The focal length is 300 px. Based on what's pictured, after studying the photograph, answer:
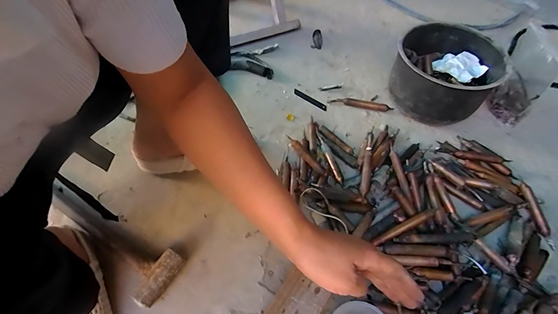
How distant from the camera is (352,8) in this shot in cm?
96.5

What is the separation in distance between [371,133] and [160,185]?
479mm

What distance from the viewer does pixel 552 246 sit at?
0.562 m

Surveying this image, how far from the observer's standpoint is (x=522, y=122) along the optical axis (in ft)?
2.363

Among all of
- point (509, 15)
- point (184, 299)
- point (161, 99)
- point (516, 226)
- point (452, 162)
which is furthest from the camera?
point (509, 15)

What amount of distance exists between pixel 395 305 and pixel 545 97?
0.684m

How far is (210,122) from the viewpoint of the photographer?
1.040 ft

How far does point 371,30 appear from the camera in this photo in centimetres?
92.3

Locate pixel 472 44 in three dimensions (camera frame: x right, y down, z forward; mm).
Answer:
(451, -263, 701)

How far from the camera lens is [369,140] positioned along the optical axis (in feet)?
2.128

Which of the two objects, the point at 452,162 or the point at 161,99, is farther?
the point at 452,162

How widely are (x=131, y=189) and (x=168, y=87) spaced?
0.392m

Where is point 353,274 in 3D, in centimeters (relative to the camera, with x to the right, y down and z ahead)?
(7.3, 11.6, 29.7)

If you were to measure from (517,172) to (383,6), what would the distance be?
0.637 metres

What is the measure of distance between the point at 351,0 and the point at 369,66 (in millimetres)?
287

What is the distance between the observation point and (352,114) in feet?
2.429

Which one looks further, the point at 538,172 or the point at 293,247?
the point at 538,172

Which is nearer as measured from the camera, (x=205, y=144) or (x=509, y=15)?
(x=205, y=144)

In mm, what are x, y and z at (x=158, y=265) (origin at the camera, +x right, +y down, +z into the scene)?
(-200, 180, 501)

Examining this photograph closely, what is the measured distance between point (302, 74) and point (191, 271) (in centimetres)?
55.2

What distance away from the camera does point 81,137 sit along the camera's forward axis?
0.439m

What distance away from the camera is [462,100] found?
0.613m

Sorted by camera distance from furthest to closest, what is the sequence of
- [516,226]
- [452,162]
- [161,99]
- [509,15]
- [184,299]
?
[509,15] → [452,162] → [516,226] → [184,299] → [161,99]
